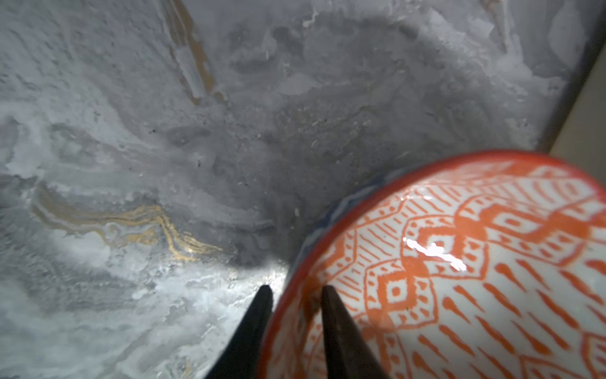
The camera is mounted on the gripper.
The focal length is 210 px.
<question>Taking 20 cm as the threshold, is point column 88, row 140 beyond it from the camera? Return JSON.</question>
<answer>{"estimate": false}</answer>
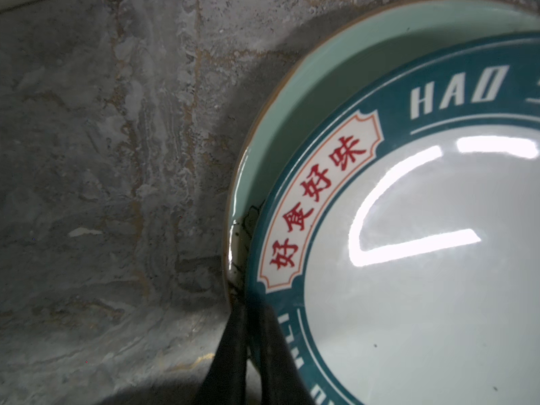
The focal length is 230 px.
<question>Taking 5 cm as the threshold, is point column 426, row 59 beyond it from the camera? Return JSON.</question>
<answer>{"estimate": true}</answer>
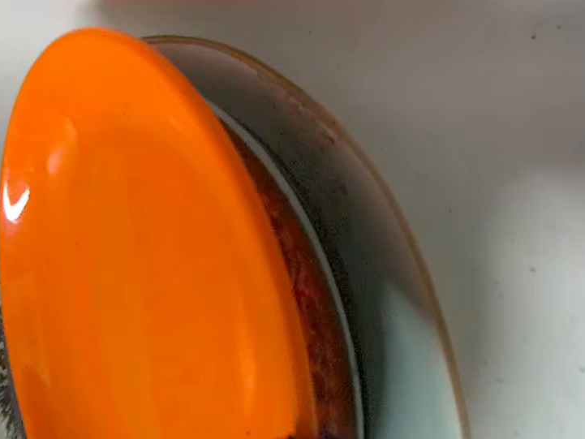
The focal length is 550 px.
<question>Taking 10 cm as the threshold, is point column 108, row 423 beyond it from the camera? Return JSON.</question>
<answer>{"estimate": true}</answer>
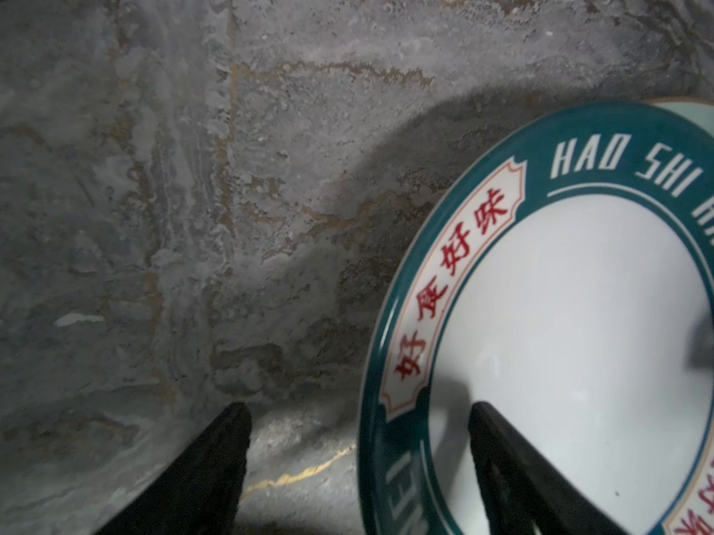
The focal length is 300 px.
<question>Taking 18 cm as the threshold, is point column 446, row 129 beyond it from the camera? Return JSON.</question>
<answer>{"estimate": false}</answer>
